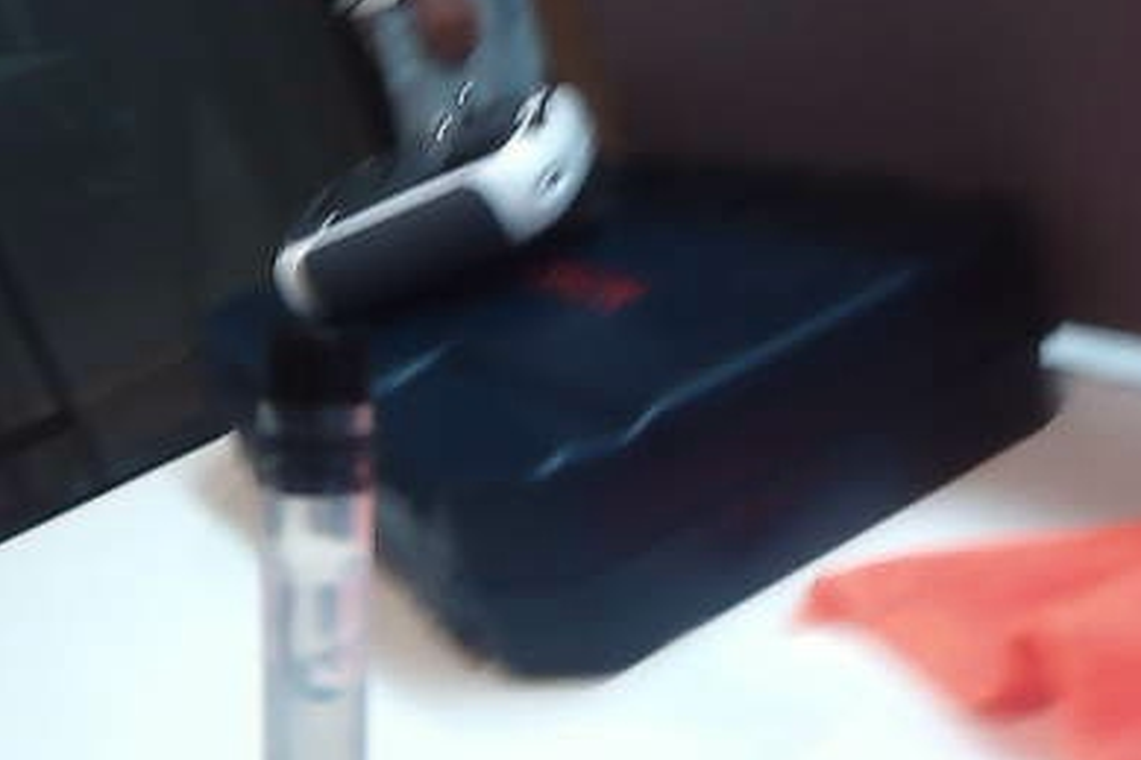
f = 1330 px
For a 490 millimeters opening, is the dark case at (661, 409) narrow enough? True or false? True
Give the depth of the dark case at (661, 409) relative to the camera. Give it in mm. 461 millimeters
